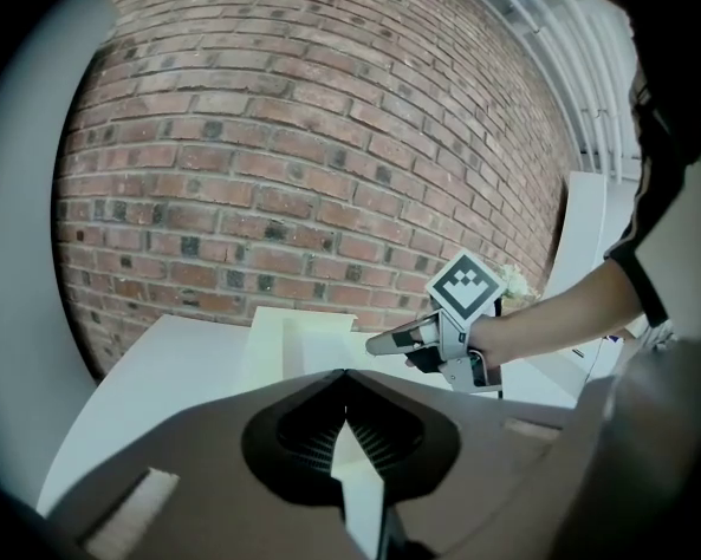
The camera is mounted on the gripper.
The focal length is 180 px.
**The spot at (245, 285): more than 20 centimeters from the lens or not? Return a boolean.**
true

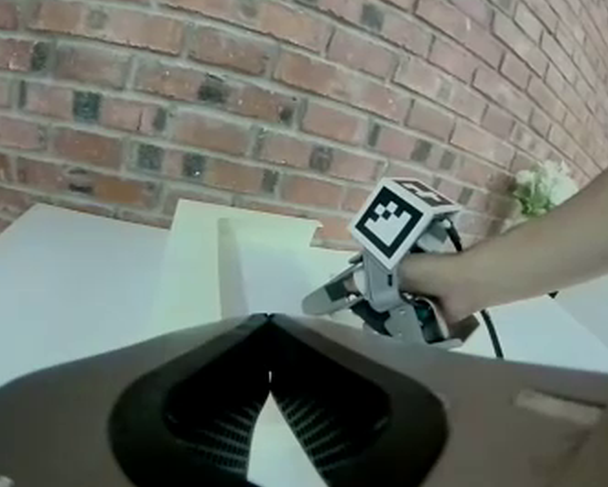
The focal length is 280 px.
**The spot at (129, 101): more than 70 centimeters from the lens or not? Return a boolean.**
false

